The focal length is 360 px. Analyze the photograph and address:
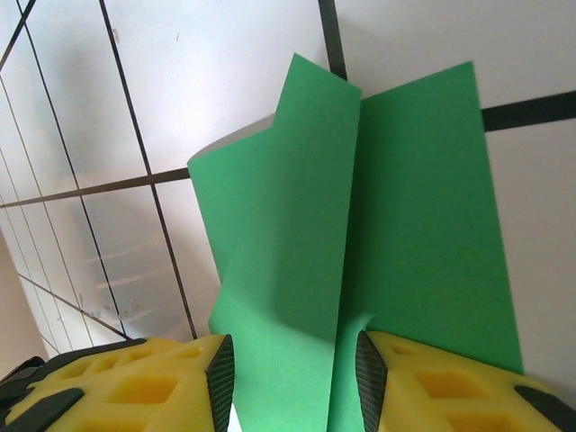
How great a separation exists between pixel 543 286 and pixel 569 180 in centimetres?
1.9

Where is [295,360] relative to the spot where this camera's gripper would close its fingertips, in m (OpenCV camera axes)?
(0.000, 0.004, 0.004)

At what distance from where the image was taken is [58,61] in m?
0.18

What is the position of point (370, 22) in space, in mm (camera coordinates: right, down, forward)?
(16, -39, 69)

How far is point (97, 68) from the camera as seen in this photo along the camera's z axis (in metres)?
0.15

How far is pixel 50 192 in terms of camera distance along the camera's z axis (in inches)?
10.46

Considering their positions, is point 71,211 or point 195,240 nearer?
point 195,240

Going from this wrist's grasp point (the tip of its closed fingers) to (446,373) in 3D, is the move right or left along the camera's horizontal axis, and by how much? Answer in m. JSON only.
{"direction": "right", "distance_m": 0.029}

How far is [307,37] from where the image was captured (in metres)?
0.08

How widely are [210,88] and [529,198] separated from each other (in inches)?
3.44

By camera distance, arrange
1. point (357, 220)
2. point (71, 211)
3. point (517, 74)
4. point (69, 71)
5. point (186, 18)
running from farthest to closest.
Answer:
point (71, 211), point (69, 71), point (186, 18), point (357, 220), point (517, 74)

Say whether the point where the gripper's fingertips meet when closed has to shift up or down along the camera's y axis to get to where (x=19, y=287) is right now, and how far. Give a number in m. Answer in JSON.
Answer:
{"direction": "down", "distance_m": 0.070}

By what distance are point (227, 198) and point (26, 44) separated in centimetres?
18.8

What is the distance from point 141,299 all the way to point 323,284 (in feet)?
0.49

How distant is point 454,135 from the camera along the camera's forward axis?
6.4 cm

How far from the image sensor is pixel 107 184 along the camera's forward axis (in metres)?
0.18

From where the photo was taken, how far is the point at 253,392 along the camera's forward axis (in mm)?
118

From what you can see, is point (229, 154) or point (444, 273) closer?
point (444, 273)

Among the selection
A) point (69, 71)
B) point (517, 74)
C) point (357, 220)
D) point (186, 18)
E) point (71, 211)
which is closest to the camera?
point (517, 74)

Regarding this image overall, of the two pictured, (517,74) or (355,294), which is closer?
(517,74)

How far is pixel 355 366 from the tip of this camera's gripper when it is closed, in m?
0.02

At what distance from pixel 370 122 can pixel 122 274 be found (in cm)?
18.2

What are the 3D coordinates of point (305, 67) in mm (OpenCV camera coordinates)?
(4, -31, 71)

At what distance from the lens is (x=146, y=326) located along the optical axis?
20.5 centimetres

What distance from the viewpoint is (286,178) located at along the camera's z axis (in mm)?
79

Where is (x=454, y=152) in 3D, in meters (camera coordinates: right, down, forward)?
(0.031, -0.012, 0.065)

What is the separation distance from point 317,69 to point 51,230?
1.019ft
